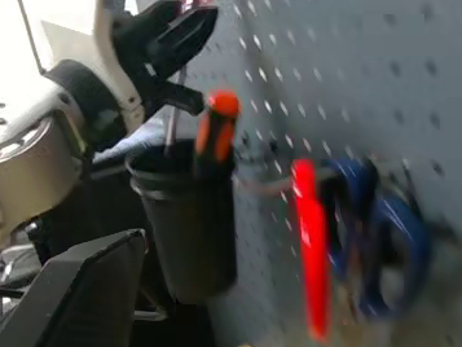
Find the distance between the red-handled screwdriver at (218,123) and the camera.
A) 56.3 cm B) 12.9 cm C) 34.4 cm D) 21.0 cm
C)
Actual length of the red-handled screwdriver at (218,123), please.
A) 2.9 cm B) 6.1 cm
B)
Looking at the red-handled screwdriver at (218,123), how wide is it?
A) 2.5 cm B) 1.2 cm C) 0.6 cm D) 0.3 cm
A)
